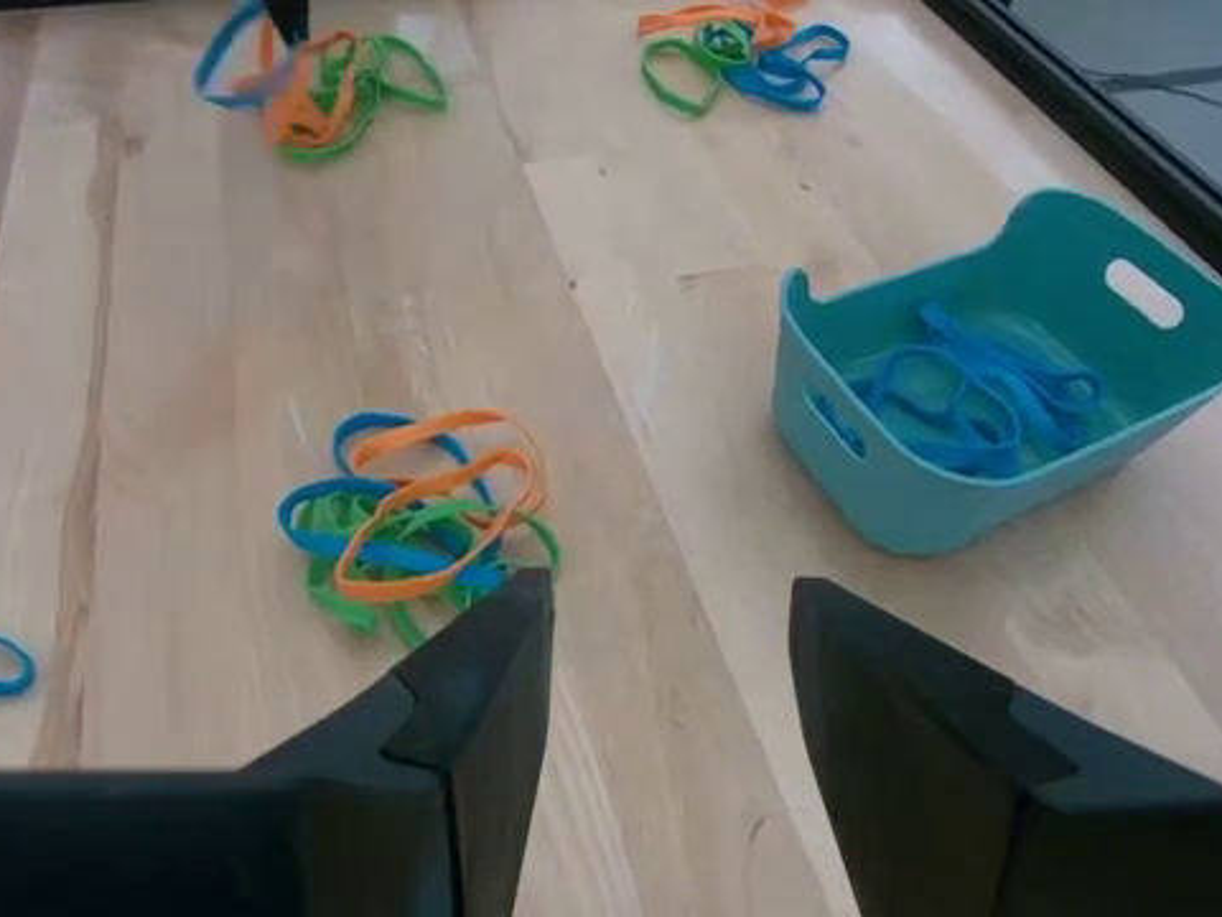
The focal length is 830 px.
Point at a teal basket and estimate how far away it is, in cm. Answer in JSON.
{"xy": [1024, 289], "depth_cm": 33.9}
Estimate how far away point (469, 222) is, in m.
0.378
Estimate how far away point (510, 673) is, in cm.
7.5
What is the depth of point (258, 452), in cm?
29.5
